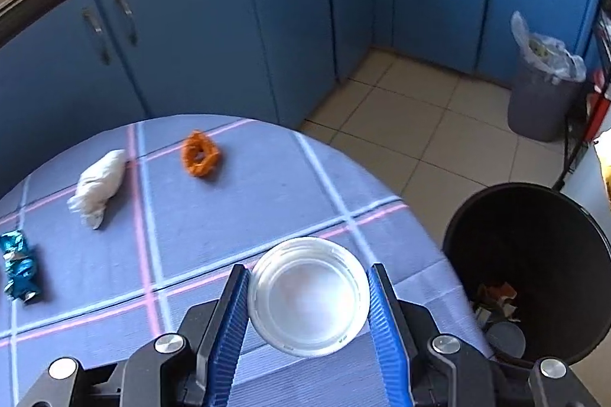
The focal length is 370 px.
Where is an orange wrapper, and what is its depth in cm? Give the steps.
Pixel: (198, 162)
Endpoints: (185, 169), (213, 141)
Apparent size = √((213 - 185)² + (169 - 141)²) = 40 px
Real size ≈ 3.8 cm
Depth = focal length × real size / apparent size = 370 × 3.8 / 40 = 35.1 cm
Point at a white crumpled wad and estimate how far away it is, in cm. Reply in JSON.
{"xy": [98, 186], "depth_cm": 30.8}
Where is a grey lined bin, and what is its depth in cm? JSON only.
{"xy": [542, 92], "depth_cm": 95.9}
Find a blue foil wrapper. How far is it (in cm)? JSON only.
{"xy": [20, 266], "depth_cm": 26.1}
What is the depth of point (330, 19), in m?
1.10
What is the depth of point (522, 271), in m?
0.46
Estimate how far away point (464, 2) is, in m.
1.11
